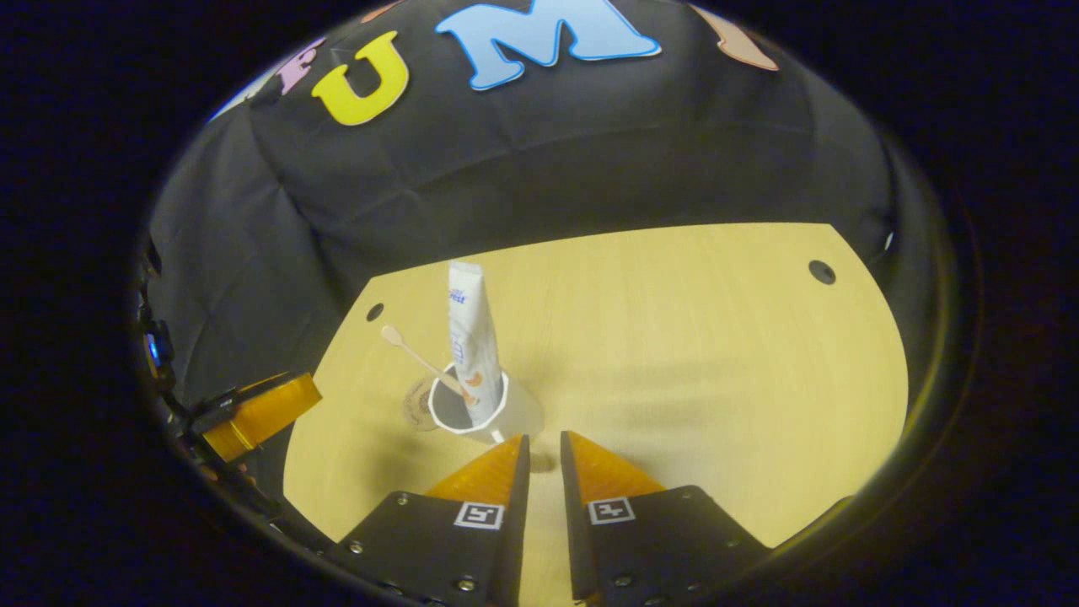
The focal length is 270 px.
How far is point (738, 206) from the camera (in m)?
0.42
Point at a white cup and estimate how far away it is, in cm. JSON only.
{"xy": [515, 418], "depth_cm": 21.6}
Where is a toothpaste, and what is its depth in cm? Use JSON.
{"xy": [474, 348], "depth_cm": 18.6}
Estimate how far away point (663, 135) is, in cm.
35.6
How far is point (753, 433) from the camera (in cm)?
17.9
